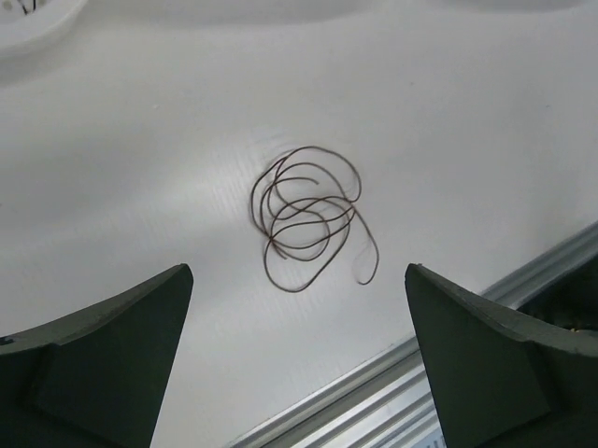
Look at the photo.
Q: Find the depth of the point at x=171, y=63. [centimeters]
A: 29.8 cm or so.
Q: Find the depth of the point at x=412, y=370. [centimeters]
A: 41.5 cm or so.
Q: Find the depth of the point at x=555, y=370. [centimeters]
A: 6.2 cm or so.
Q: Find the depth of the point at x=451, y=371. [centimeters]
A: 10.5 cm or so.
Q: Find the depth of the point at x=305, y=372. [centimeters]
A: 36.7 cm or so.
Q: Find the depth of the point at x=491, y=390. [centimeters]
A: 8.3 cm or so.
